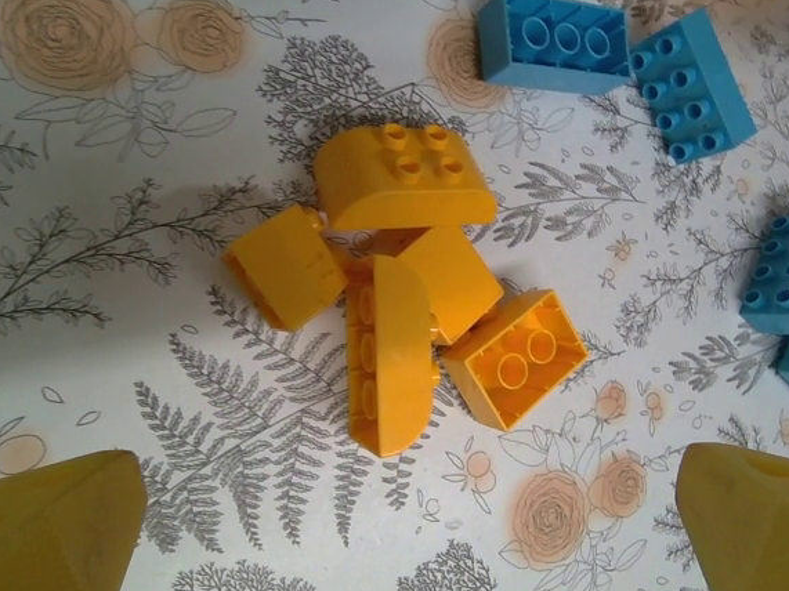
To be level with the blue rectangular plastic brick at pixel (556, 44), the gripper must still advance 6.6 in.
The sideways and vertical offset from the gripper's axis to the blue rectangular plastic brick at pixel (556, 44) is 2.4 in to the right and 2.4 in up.
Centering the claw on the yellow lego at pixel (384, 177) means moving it 0.3 in to the left and 0.9 in up.
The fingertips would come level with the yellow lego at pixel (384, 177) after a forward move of 4.0 in.
